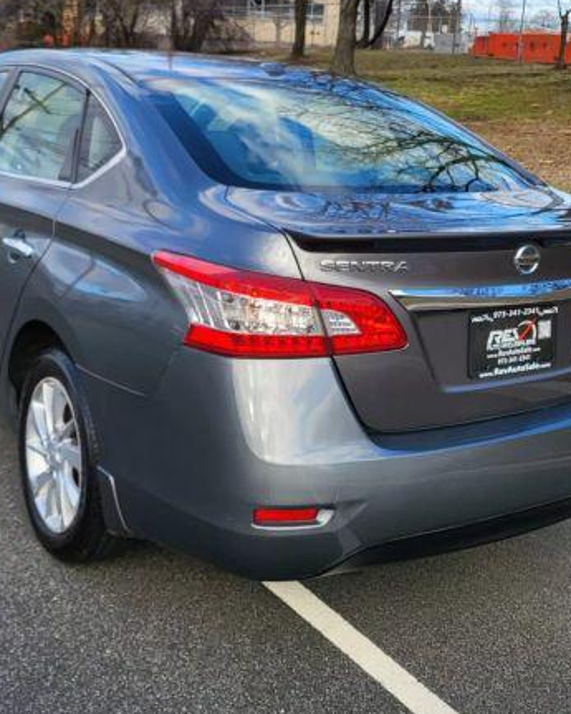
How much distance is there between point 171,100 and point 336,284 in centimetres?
115

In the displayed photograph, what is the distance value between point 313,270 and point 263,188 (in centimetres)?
55

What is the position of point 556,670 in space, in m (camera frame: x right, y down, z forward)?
(0.77, 0.88, 2.88)

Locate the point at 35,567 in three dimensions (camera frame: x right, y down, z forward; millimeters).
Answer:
(-812, 676, 3245)

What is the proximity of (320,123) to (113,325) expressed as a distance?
3.85ft

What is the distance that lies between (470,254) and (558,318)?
40cm

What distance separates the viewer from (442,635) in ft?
9.84

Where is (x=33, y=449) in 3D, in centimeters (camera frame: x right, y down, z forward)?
(-86, 31, 337)

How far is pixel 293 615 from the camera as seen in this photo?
3067mm

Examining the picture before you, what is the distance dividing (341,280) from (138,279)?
1.99 feet

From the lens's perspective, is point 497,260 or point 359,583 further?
point 359,583

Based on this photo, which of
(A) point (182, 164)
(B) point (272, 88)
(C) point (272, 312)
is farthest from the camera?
(B) point (272, 88)

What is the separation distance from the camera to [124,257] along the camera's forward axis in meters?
2.74

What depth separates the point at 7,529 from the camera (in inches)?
137

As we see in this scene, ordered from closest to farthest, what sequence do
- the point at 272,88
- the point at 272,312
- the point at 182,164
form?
the point at 272,312
the point at 182,164
the point at 272,88

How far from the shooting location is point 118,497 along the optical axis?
281 cm

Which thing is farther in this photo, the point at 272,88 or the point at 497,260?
the point at 272,88

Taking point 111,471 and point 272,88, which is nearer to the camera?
point 111,471

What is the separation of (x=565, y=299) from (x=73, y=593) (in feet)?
5.70

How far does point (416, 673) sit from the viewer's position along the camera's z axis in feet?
9.26

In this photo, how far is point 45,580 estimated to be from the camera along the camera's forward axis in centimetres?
317

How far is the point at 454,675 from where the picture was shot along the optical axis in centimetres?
282

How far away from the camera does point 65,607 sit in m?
3.03
